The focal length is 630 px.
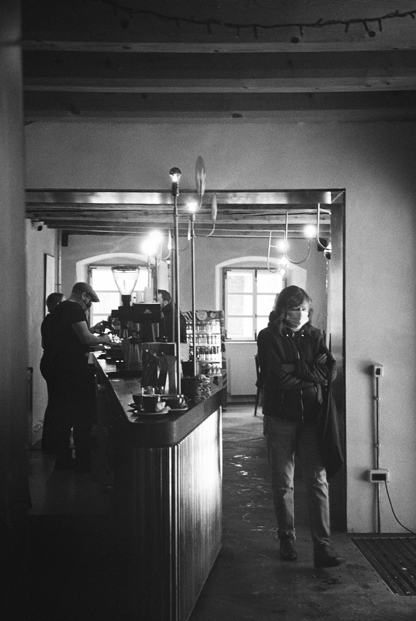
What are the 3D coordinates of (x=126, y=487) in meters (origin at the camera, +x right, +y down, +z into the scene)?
(-0.34, 0.73, 2.61)

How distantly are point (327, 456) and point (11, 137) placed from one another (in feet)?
10.9

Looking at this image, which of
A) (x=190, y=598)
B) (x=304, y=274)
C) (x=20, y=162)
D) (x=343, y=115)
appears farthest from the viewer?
(x=304, y=274)

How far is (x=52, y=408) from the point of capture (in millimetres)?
6023

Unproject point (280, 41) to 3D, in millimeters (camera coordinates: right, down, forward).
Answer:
(352, -1311, 3082)

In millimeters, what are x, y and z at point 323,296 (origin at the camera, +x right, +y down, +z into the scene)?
(2130, -257, 11648)

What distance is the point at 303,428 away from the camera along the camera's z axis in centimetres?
371

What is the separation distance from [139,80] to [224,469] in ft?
13.0

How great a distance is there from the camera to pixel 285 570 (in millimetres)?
3607

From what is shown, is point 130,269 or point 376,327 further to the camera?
point 130,269

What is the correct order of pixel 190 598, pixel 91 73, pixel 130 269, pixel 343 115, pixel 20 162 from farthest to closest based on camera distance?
pixel 130 269, pixel 343 115, pixel 91 73, pixel 190 598, pixel 20 162

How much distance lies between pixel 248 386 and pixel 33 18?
9262mm

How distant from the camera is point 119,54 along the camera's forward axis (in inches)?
141

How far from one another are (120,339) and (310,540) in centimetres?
371

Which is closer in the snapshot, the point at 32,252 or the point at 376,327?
the point at 376,327

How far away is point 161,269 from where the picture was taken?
1174 centimetres

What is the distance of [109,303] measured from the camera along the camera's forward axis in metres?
11.3

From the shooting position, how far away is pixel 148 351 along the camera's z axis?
3.28 meters

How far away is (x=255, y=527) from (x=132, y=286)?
3664 millimetres

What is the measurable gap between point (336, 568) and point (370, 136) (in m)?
2.85

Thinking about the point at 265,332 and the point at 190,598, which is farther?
the point at 265,332

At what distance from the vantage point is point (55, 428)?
6.01m

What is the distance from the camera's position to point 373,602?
10.4 ft
